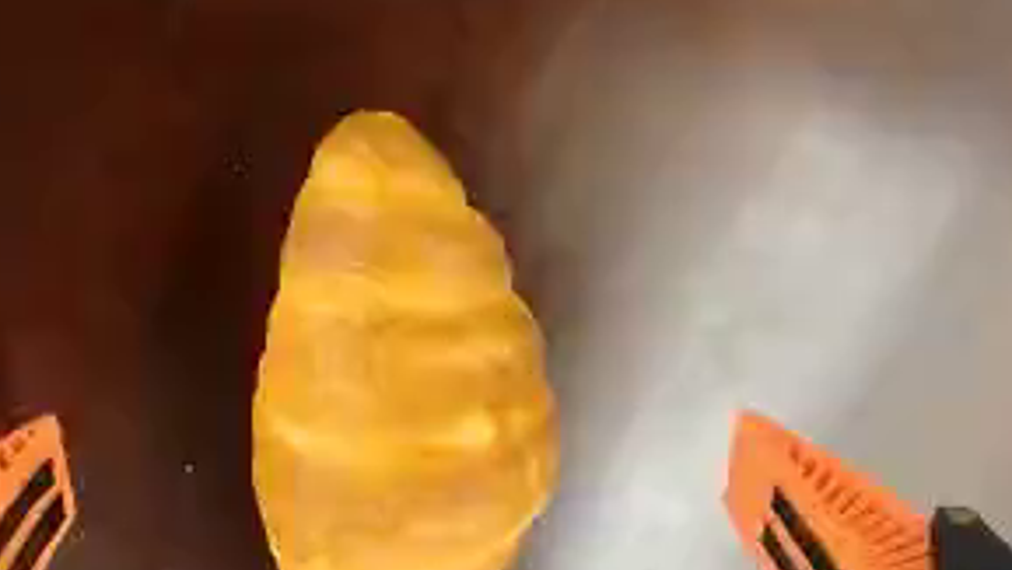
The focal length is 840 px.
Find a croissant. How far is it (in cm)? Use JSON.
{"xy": [407, 417], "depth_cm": 16.3}
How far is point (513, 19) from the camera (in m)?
0.190
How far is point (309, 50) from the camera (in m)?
0.183
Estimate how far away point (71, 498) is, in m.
0.194
